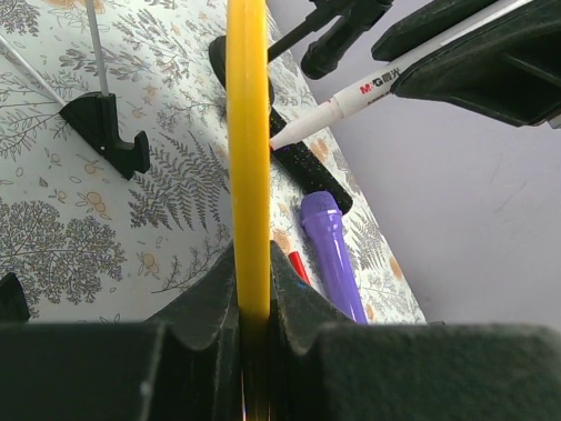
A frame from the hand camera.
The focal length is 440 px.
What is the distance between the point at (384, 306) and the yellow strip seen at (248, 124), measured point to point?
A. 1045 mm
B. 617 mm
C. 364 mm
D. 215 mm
B
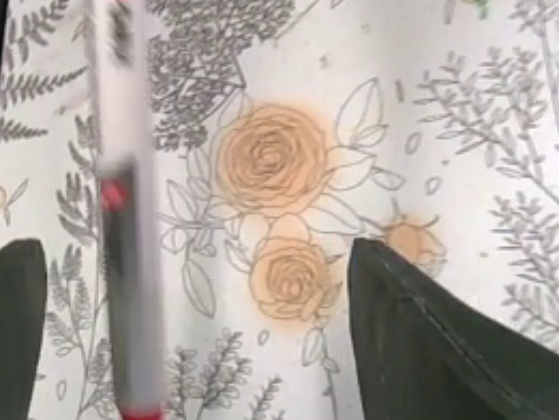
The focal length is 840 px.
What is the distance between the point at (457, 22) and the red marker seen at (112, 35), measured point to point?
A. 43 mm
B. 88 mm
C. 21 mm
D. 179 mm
D
